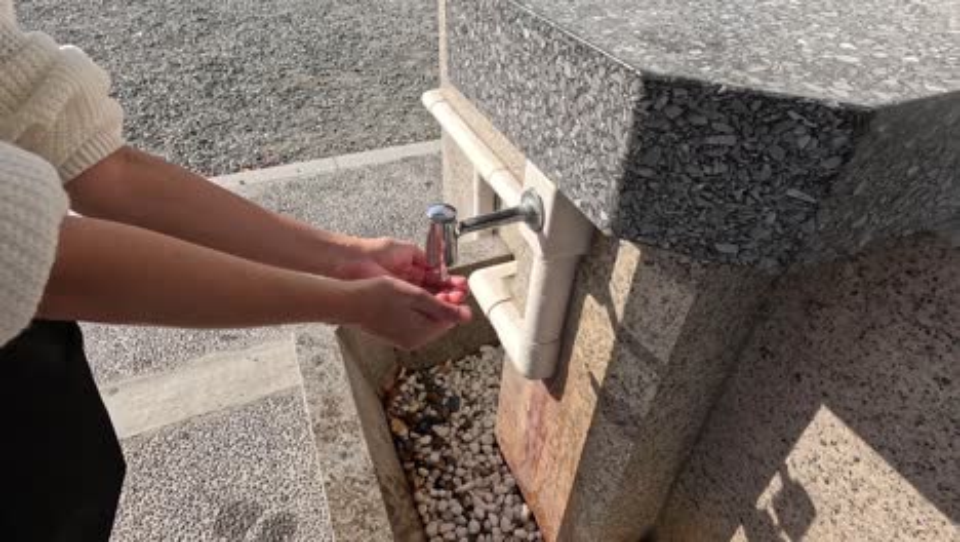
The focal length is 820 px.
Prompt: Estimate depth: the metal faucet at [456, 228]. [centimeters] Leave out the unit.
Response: 94.0

